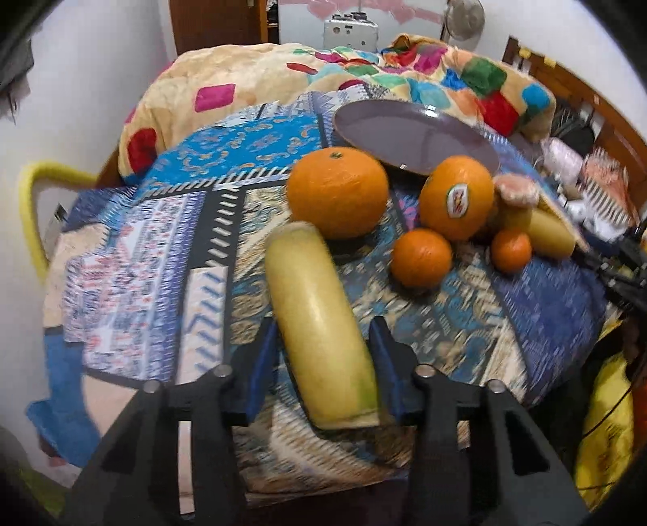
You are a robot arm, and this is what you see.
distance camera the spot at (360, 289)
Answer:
5.9 inches
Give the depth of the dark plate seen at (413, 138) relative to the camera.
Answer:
9.7 inches
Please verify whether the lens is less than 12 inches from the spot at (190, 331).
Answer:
Yes
